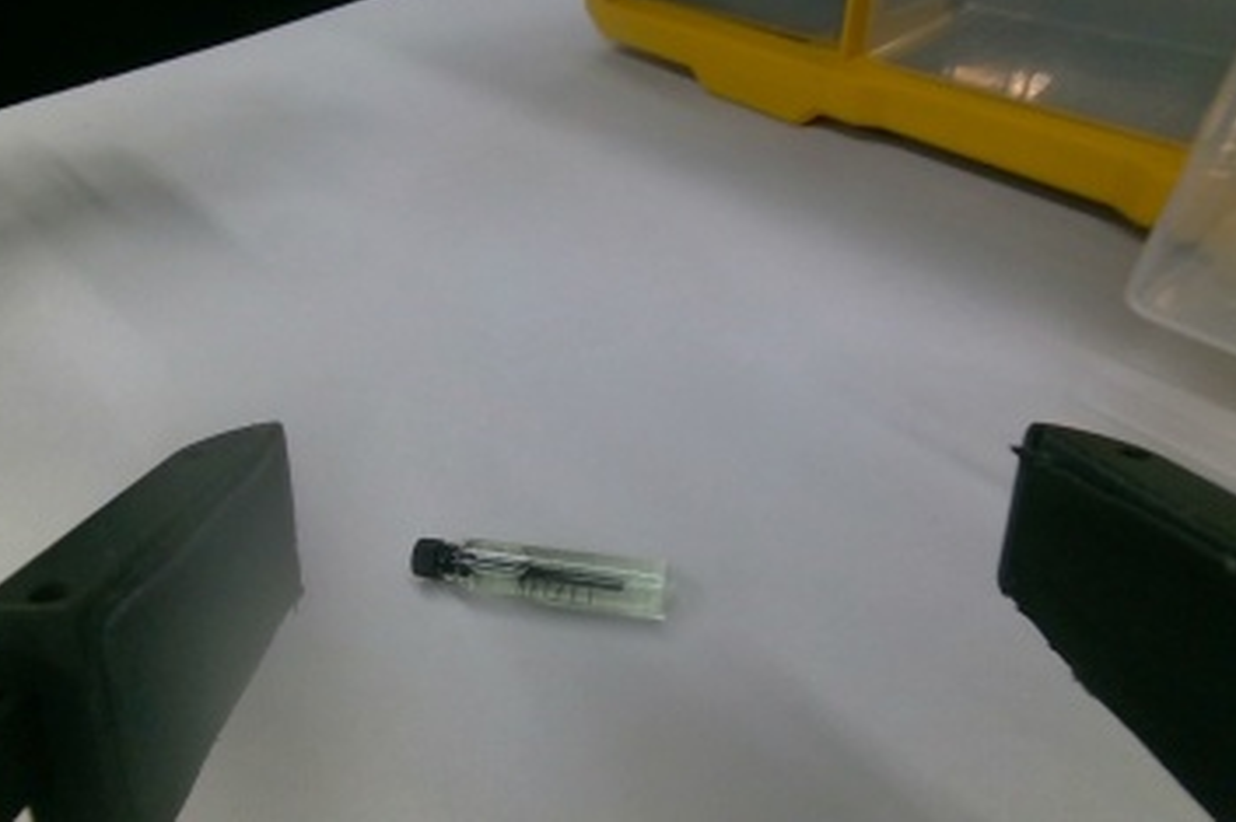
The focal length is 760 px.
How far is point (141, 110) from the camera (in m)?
0.365
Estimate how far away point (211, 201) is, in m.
0.288
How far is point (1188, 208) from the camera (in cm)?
14.0
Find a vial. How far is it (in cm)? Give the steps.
Pixel: (579, 582)
Edges: (411, 561), (668, 591)
Apparent size = √((668 - 411)² + (591 - 561)²) = 259 px
Real size ≈ 5.3 cm
Depth = focal length · real size / apparent size = 760 · 5.3 / 259 = 15.6 cm
